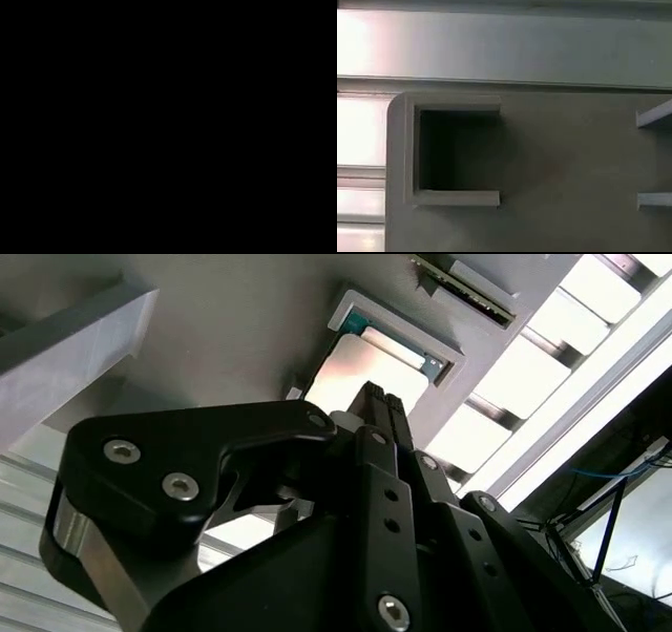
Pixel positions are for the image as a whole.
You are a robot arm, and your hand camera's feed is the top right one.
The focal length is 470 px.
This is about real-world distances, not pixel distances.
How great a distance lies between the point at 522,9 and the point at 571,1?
2.3cm

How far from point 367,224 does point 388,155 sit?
1.27 inches

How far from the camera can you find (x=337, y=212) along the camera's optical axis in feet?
0.65

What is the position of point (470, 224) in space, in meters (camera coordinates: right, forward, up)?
(-0.015, 0.195, -0.042)

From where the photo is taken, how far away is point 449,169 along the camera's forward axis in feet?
0.65

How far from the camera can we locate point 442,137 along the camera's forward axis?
0.20m

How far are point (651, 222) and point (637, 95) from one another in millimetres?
55

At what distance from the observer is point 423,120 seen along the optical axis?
16.8cm

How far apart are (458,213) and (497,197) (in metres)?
0.04

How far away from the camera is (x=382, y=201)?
20.0cm

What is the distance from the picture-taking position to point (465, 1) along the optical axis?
21.6 centimetres

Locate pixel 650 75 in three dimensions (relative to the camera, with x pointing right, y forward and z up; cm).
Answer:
(6.5, 21.3, 2.2)

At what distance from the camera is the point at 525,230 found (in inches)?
7.69

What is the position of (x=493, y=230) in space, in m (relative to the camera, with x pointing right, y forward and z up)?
(-0.005, 0.195, -0.044)

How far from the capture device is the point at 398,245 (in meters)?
0.19

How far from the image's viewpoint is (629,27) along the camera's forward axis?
0.707 feet

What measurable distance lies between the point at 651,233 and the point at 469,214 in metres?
0.08
